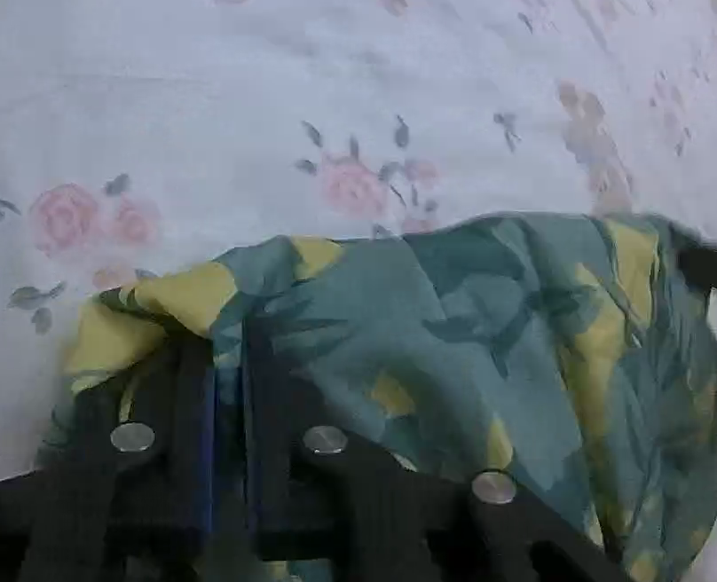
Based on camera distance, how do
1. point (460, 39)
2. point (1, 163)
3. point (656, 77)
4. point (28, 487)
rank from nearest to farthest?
point (28, 487) → point (1, 163) → point (460, 39) → point (656, 77)

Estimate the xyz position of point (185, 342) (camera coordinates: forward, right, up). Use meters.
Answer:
(0.100, -0.032, -0.010)

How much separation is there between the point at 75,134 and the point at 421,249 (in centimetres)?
9.9

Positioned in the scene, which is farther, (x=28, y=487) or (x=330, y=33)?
(x=330, y=33)

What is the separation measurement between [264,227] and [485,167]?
0.100 meters

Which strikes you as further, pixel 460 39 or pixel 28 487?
pixel 460 39

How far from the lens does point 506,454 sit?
13.8 cm

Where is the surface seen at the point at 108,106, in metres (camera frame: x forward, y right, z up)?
(0.132, -0.067, 0.050)

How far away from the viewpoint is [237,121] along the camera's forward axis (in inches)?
6.02

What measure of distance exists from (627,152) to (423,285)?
0.662 feet

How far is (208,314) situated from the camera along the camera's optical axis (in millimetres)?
103

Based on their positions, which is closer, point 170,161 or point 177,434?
point 177,434

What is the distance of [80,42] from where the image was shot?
128 mm

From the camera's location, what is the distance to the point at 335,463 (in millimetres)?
79

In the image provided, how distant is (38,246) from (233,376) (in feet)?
0.204

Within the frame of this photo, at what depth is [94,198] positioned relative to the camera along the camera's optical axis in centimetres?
12.7

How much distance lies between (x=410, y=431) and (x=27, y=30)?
5.94 inches

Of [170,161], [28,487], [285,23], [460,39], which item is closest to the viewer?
[28,487]

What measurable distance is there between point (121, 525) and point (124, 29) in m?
0.137

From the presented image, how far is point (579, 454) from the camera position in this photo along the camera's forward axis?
157 millimetres

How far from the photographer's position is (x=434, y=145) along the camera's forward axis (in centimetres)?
19.5

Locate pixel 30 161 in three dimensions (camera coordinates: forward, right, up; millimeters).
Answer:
(118, -83, 32)

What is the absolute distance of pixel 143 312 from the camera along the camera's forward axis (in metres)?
0.104
